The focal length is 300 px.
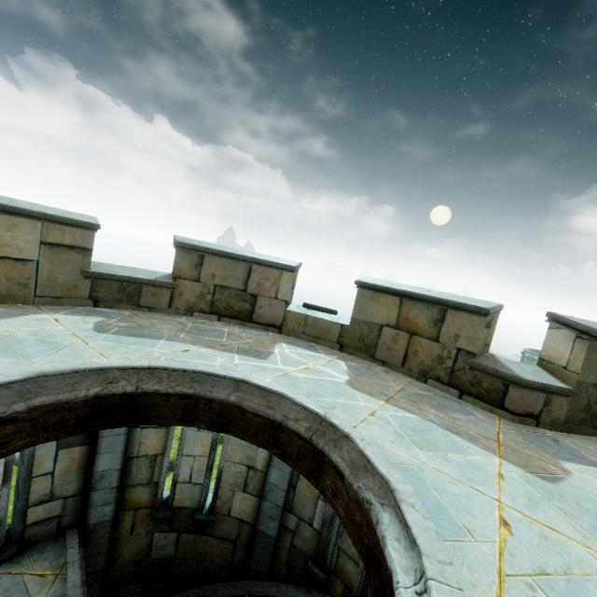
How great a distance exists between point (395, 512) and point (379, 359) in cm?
354

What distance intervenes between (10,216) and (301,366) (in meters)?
4.67

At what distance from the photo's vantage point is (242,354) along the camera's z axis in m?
4.45

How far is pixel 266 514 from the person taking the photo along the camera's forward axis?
6.40m

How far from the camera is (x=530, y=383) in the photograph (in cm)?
391

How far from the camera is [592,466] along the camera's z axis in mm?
3244

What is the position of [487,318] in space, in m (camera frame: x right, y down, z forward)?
(2.76, 0.29, 4.36)

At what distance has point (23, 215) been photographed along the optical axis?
170 inches

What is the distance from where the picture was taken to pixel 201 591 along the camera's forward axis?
21.6 ft

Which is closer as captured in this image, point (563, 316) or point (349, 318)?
point (563, 316)

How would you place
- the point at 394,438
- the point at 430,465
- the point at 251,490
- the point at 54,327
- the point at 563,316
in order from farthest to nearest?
the point at 251,490 → the point at 563,316 → the point at 54,327 → the point at 394,438 → the point at 430,465

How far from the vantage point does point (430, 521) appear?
1877mm

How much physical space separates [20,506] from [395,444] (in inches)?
257

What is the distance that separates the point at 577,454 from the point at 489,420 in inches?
35.2

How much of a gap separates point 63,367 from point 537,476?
180 inches

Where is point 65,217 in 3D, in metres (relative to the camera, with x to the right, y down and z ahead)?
(-3.60, -1.25, 4.61)

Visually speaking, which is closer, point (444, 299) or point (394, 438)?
point (394, 438)

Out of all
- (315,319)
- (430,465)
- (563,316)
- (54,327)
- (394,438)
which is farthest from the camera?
(315,319)

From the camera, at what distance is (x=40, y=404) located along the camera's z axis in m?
2.59

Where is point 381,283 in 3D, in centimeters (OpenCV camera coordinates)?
(154, -29, 557)

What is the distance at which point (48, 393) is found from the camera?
2650mm

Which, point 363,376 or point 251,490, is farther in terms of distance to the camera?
point 251,490

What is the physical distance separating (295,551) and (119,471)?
3976 mm
